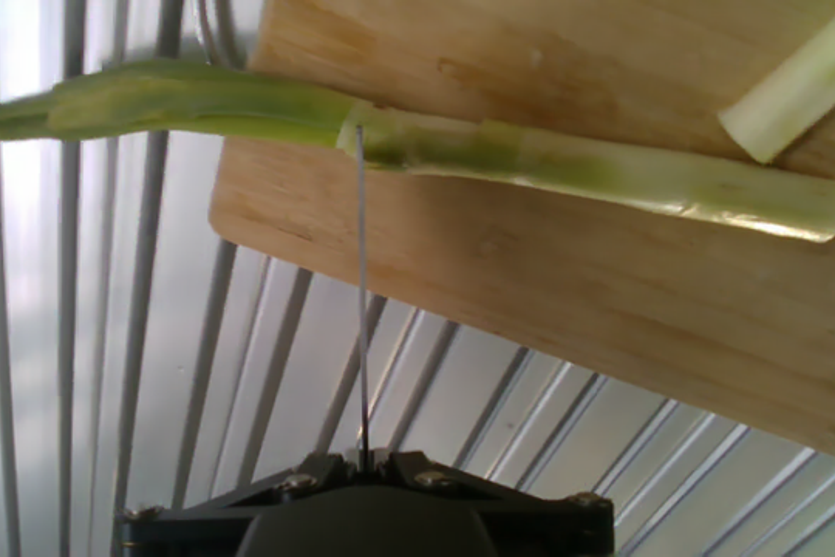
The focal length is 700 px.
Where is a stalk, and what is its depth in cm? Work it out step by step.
Location: (823, 75)
Opposite edges: (791, 57), (832, 107)
Span in pixels = sqrt((832 - 791)^2 + (107 - 57)^2) = 65 px
Physical span ≈ 2.2 cm
Depth = focal length * physical span / span in pixels = 700 * 2.2 / 65 = 23.7 cm
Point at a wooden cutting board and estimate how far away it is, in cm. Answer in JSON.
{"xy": [712, 311], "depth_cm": 30.3}
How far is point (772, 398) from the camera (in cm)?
32.7
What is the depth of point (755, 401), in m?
0.330
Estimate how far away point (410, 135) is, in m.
0.258
